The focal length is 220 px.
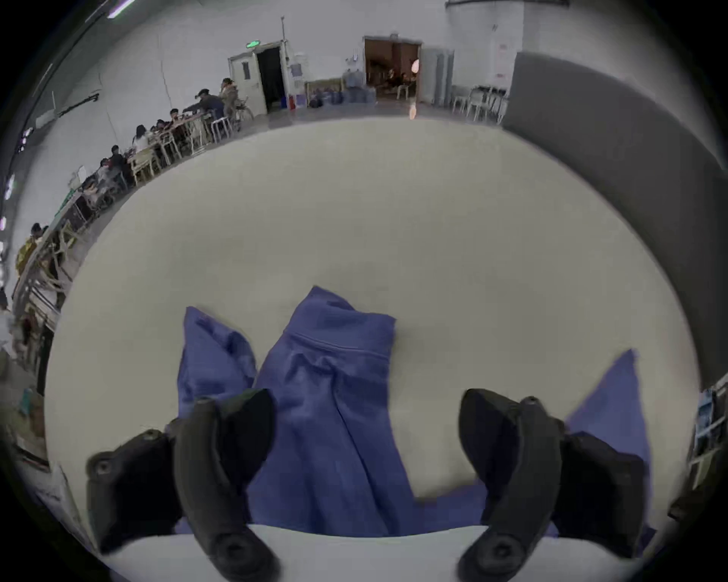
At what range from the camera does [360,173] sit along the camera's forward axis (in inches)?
14.63

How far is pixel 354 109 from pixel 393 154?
15.736 feet

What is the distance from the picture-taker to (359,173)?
1.213ft

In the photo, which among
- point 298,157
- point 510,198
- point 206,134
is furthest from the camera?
point 206,134

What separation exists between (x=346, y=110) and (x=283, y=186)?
4.894 m

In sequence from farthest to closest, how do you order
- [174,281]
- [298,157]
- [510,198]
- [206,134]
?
[206,134] > [298,157] > [510,198] > [174,281]

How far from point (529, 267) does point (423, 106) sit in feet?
19.824

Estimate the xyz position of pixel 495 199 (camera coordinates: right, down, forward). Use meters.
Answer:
(0.237, -0.168, 0.322)

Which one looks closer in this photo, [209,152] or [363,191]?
[363,191]

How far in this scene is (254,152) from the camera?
0.523m

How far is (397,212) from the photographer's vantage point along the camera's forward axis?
0.294 m

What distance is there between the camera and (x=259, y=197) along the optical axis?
0.343 m

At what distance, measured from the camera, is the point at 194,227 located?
31.1 cm

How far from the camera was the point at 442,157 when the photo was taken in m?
0.427

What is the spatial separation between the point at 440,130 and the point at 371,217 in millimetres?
632

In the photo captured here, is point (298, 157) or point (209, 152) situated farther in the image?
point (209, 152)

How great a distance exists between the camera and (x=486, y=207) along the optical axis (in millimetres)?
306

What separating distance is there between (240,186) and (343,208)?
0.270 meters

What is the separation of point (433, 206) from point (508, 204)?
0.158 meters

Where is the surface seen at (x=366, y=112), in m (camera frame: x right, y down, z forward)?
(0.035, -3.555, 3.315)

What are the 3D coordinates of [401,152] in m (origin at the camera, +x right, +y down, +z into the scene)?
(0.089, -0.334, 0.443)

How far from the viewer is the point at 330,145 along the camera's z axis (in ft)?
1.603

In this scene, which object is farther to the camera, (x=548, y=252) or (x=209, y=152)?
(x=209, y=152)
